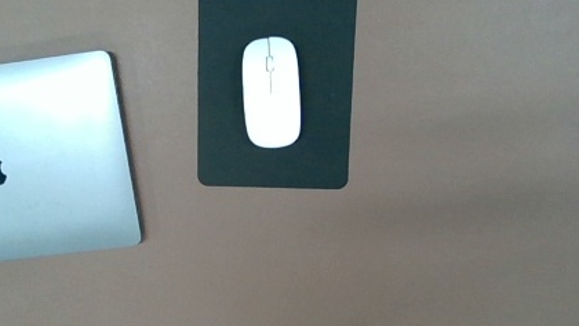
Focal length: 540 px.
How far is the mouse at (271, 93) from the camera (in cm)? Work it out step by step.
Physical size ≈ 11.2 cm
Edge pixels: (269, 36), (273, 147)
Apparent size = √((273 − 269)² + (147 − 36)²) = 111 px
Distance from the camera = focal length × physical size / apparent size = 540 × 11.2 / 111 = 54.5 cm
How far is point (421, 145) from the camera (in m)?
0.582
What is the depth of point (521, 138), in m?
0.580
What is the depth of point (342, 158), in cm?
58.5
